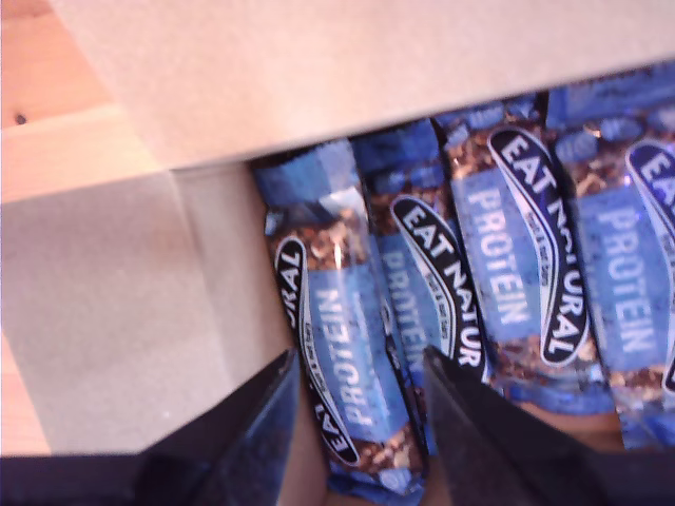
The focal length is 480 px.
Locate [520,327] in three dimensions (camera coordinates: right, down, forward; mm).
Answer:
(68, 27, 186)

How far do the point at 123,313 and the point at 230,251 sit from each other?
39 mm

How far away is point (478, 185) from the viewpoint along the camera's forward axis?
17.6 cm

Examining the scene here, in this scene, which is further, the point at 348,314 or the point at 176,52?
the point at 348,314

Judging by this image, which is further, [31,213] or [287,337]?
[287,337]

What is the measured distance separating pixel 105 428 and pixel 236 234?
0.07m

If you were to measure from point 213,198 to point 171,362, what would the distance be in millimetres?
52

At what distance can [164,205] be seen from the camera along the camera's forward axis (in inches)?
5.35

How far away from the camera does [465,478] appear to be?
0.320 feet

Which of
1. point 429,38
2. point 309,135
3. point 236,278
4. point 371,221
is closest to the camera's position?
point 429,38

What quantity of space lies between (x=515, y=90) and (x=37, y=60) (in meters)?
0.25

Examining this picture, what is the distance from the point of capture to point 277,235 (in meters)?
0.18

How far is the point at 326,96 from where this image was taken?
0.11 metres

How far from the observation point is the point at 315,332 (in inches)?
7.00

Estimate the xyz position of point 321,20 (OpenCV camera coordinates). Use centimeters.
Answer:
(-0.5, -5.0, 10.1)

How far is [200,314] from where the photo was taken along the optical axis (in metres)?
0.14

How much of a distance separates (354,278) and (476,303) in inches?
2.18

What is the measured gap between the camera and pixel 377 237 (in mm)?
188

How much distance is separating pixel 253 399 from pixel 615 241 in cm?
13.8

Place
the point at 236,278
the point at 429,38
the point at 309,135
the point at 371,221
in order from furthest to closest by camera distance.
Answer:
1. the point at 371,221
2. the point at 236,278
3. the point at 309,135
4. the point at 429,38

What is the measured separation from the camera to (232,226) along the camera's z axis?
0.16m

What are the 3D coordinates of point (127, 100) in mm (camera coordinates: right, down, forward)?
(-55, -40, 121)

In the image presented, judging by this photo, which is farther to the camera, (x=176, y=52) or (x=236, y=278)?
(x=236, y=278)
